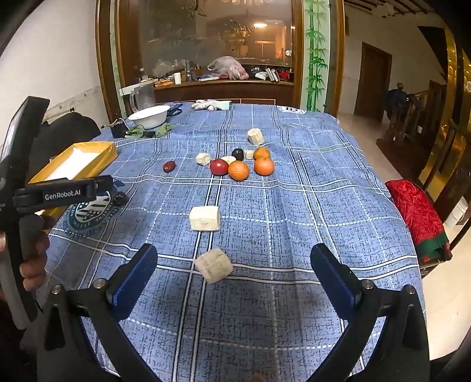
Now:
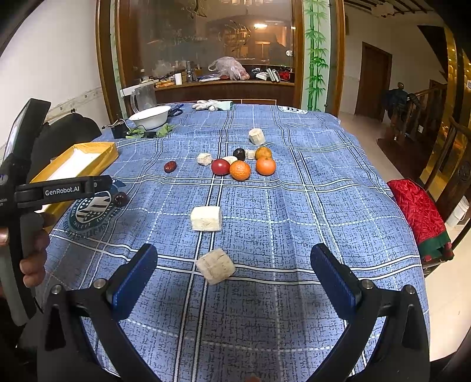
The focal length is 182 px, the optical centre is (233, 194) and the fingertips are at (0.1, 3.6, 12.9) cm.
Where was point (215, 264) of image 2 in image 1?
[214, 264]
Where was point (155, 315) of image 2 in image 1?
[155, 313]
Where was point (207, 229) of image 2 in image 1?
[206, 229]
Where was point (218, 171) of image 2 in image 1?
[217, 171]
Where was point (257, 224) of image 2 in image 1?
[255, 224]
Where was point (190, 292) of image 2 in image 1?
[189, 291]
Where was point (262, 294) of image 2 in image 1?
[260, 293]
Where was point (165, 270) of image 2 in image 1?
[164, 269]
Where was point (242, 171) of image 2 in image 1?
[240, 171]
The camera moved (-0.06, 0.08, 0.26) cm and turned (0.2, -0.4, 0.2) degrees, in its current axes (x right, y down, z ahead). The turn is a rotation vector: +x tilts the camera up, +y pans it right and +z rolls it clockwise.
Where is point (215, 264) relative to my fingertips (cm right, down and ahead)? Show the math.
Same point in image 1: (214, 264)
Lens distortion: small
Without the rotation = (214, 264) rotated by (-0.2, 0.4, -0.2) degrees = (216, 265)
Parallax in x = 216 − 215 = 1 px, too small to triangulate
Depth ≈ 15.7 cm
Right of the camera ≈ -1.6 cm
Down from the camera ≈ 6.5 cm
From the fingertips = (right, down, depth) − fingertips = (-1.6, 6.5, 15.7) − (0.1, 3.6, 12.9) = (-1.7, 2.9, 2.8) cm
Between the fingers? no
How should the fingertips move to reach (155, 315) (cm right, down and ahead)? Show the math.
Same point in image 1: (155, 313)
Lens distortion: too large to triangulate
Depth ≈ 13.5 cm
Right of the camera ≈ -7.5 cm
Down from the camera ≈ 11.7 cm
From the fingertips = (right, down, depth) − fingertips = (-7.5, 11.7, 13.5) − (0.1, 3.6, 12.9) = (-7.6, 8.1, 0.6) cm
Between the fingers? no
